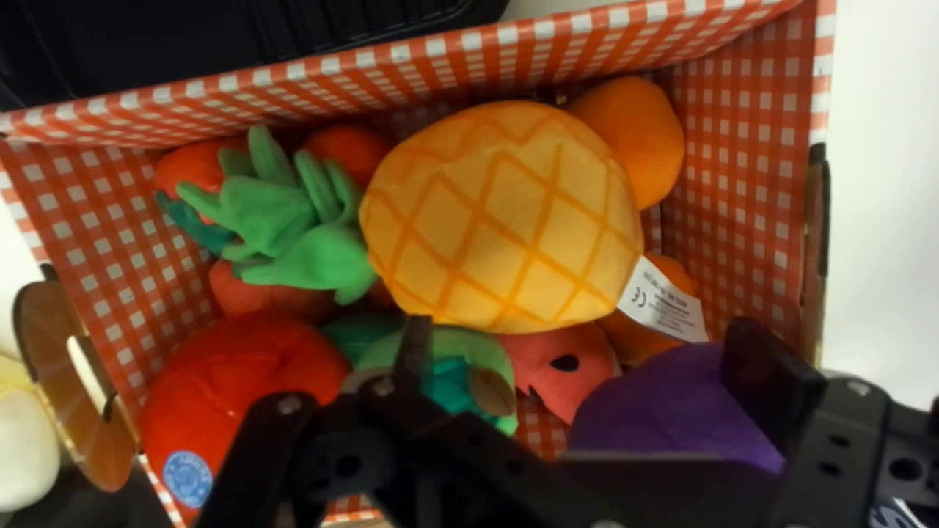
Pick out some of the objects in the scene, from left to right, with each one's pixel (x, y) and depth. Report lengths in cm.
- pale yellow object: [30, 453], 29.5 cm
- black plastic tray: [51, 50], 25.5 cm
- red plush toy: [193, 411], 18.7 cm
- orange plush toy: [196, 163], 21.7 cm
- red plush toy: [235, 297], 23.9 cm
- green plush toy: [296, 223], 19.6 cm
- orange plush toy: [359, 150], 22.1 cm
- green plush toy: [472, 369], 17.8 cm
- pale yellow object: [506, 216], 16.3 cm
- pink watermelon plush toy: [558, 368], 22.8 cm
- orange plush toy: [633, 343], 24.4 cm
- orange plush toy: [637, 119], 21.7 cm
- purple plush toy: [676, 401], 17.1 cm
- red checkered box: [747, 81], 18.7 cm

